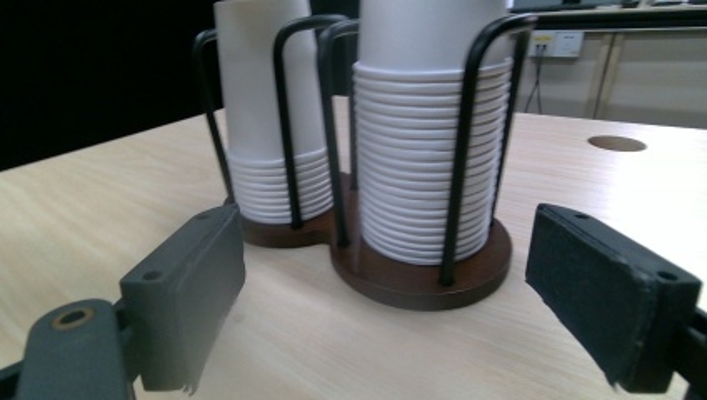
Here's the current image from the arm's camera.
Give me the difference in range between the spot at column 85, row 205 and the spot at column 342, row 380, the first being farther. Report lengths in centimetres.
15.7 cm

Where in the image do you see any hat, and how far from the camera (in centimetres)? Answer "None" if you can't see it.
None

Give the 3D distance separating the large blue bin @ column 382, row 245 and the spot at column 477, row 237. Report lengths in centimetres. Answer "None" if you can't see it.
None

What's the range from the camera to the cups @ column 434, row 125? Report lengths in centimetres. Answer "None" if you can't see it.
15.5 cm

